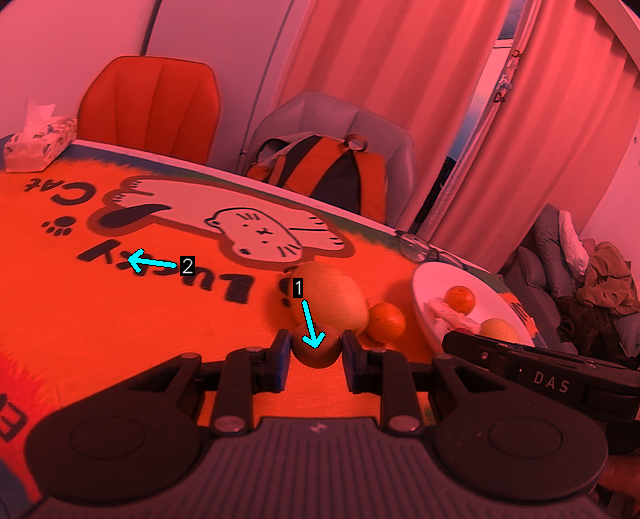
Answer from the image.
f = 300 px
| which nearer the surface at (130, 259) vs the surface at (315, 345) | surface at (315, 345) |
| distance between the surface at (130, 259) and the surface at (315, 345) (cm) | 21.6 |
